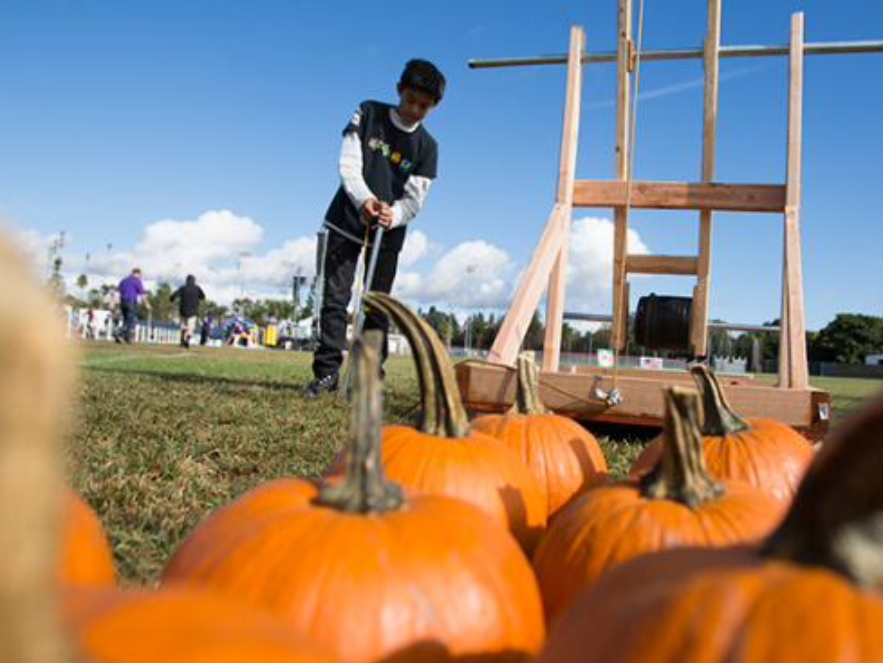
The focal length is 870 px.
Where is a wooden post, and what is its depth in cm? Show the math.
Position in the image: (790, 228)
Edge pixels: (790, 387), (800, 11)
Size in pixels = sqrt((800 - 790)**2 + (387 - 11)**2) = 376 px
Real size ~ 135.6 cm
Distance = focal length * real size / size in pixels = 870 * 135.6 / 376 = 313.8 cm
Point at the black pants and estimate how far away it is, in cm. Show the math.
Position in the image: (342, 298)
Edge pixels: (331, 373), (362, 242)
Size in pixels = sqrt((362 - 331)**2 + (373 - 242)**2) = 135 px
Real size ~ 63.1 cm
Distance = focal length * real size / size in pixels = 870 * 63.1 / 135 = 406.6 cm
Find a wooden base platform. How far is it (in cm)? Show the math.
Position in the image: (640, 394)
Edge pixels: (459, 383), (827, 409)
Size in pixels = sqrt((827 - 459)**2 + (409 - 383)**2) = 369 px
Real size ~ 132.0 cm
Distance = focal length * real size / size in pixels = 870 * 132.0 / 369 = 311.2 cm
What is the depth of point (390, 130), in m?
3.97
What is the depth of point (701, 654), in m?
0.98
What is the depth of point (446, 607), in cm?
116.0
